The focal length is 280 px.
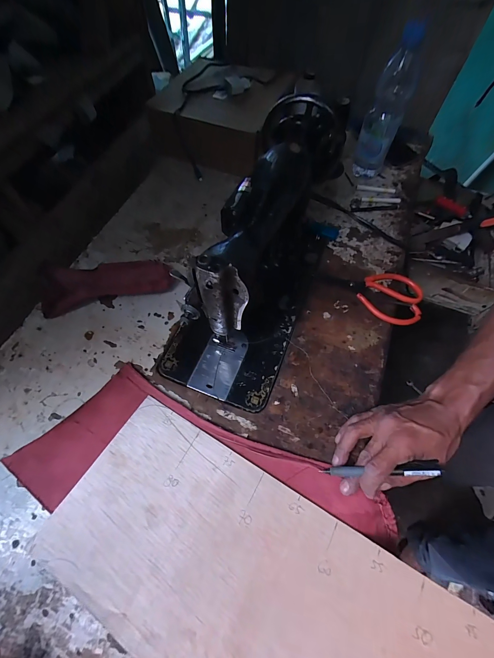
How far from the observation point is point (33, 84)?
514mm

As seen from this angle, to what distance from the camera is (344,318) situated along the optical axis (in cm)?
47.6

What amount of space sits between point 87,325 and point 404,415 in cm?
48.7

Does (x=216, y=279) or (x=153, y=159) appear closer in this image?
(x=216, y=279)

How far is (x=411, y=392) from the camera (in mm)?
1139

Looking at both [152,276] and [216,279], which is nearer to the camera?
[216,279]

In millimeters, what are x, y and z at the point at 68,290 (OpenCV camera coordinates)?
(-305, -66, 481)

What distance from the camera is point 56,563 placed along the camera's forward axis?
31.2 cm

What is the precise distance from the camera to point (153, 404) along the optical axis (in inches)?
15.90

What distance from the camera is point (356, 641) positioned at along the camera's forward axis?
282 millimetres

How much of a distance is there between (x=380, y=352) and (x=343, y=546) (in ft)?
0.866

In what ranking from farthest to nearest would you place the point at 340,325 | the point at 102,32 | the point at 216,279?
the point at 102,32, the point at 340,325, the point at 216,279

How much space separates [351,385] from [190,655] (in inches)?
13.67

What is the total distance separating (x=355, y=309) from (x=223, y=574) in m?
0.410

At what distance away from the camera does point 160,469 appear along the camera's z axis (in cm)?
36.1

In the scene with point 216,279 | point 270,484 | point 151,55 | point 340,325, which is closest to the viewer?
point 216,279

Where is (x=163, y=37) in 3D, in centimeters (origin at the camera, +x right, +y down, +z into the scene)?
(-25.2, -87.5, 84.1)

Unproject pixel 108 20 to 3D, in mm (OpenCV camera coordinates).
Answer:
(-289, -646, 587)

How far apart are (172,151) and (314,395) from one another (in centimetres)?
61.2

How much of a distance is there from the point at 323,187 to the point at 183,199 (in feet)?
1.002

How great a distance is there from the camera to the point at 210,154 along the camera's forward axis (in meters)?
0.608

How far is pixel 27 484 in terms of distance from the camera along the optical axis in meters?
0.363

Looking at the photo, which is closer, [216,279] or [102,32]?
[216,279]
